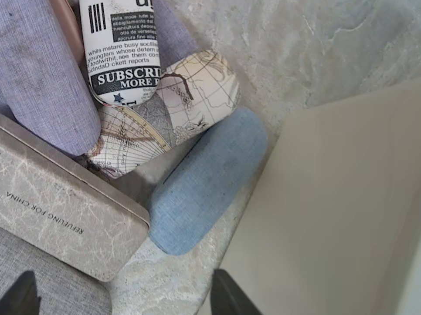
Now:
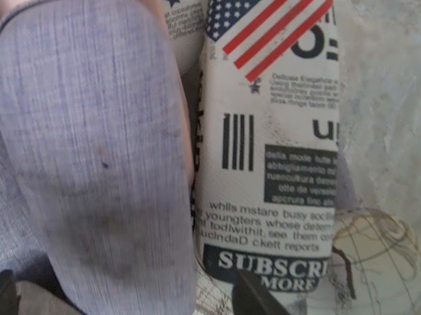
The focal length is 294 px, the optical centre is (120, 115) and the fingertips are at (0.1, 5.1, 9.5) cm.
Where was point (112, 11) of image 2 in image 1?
out of view
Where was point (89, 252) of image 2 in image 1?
[18, 73]
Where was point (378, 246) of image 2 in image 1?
[199, 65]
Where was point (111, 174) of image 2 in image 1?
[14, 19]
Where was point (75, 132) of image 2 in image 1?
out of view
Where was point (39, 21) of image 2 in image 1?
out of view
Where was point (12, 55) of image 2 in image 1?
out of view
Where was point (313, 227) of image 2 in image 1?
[142, 49]
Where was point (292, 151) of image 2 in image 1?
[125, 14]
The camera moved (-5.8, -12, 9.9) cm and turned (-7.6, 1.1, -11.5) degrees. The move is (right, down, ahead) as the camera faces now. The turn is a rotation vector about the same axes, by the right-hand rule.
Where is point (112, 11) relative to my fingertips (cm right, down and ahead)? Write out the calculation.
Match in image 1: out of view, so can't triangulate
Estimated depth ≈ 8.3 cm
Right of the camera ≈ -0.2 cm
Down from the camera ≈ -2.8 cm
From the fingertips = (right, down, depth) - fingertips = (-0.2, -2.8, 8.3) - (0.1, 5.1, 9.5) = (-0.3, -7.9, -1.2) cm
Between the fingers? no
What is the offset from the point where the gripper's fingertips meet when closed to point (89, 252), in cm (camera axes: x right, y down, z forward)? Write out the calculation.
Match in image 1: (18, 73)
Lens distortion: small
Corrected for the turn = (18, 73) rotated by (7.6, -1.1, 11.5) degrees = (23, 11)
Disparity in y = 11 - 252 = -241 px
Pixels from centre = 11 - 115 = -104 px
Depth = (focal length · move down - pixels from centre · move ahead) / disparity = (294 · (-12) - (-104) · 9.9) / (-241) = (-3528 - (-1029.6)) / (-241) = -2498.4 / (-241) = 10.4 cm
Right of the camera ≈ -1.1 cm
Down from the camera ≈ 4.5 cm
From the fingertips = (right, down, depth) - fingertips = (-1.1, 4.5, 10.4) - (0.1, 5.1, 9.5) = (-1.2, -0.6, 0.9) cm
Between the fingers? maybe
